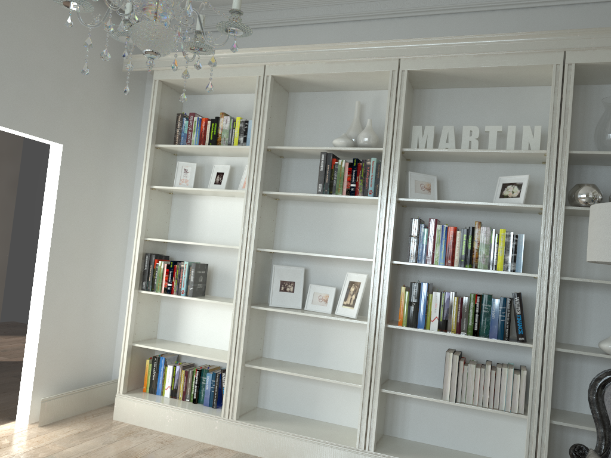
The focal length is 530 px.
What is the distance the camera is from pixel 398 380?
3.64 metres

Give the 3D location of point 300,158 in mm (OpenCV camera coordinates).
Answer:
(-39, -537, 4050)

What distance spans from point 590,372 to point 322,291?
5.78 ft

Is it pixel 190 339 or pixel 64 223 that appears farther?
pixel 190 339

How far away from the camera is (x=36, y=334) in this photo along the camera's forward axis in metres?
3.77

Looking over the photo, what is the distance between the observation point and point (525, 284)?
11.2ft

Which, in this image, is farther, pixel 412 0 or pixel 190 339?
pixel 190 339

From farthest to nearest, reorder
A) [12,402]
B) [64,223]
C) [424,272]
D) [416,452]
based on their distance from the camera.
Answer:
[12,402] > [64,223] > [424,272] > [416,452]

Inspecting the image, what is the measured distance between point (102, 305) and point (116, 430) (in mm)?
1029

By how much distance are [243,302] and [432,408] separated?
1467 mm

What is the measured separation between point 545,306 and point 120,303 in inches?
131

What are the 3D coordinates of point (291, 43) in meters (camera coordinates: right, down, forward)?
(-0.11, -1.46, 4.17)

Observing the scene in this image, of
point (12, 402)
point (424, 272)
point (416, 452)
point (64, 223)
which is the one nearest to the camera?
point (416, 452)

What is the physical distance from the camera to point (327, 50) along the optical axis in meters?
3.60

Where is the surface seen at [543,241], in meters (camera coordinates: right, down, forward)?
(1.37, 0.07, 3.05)

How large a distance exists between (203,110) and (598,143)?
9.58ft

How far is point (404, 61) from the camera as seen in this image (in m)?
3.43

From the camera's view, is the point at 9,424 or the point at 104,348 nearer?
the point at 9,424

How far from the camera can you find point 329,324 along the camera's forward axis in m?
3.85

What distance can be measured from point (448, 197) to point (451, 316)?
84 centimetres

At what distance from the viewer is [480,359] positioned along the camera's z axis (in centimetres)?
347

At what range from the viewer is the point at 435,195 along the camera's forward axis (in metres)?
3.49

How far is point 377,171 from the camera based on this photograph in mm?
3506
